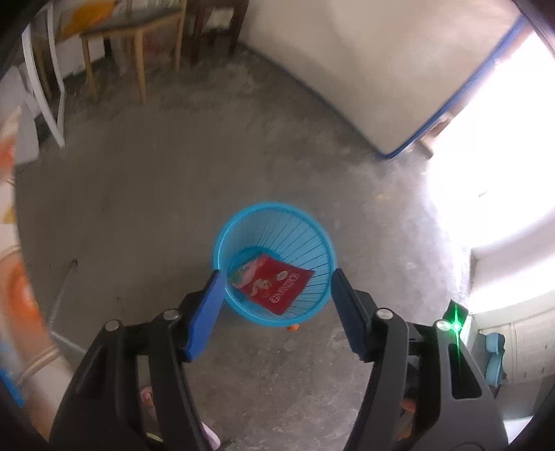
larger camera distance the surface at (319, 171) or the blue plastic basket near (295, 236) = surface at (319, 171)
the blue-edged mattress near (382, 80) camera range (centimetres) = 80.7
viewer distance to the red snack bag near (274, 283) (centimetres) = 50.1
distance between the surface at (126, 112) and the surface at (319, 171) (centimetres) = 90.5
